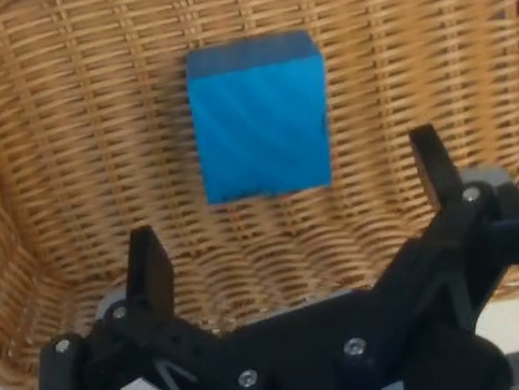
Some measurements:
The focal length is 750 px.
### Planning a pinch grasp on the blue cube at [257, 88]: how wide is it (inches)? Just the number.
2

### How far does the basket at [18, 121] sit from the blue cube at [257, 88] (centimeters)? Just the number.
12

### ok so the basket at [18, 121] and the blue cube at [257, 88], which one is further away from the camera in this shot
basket

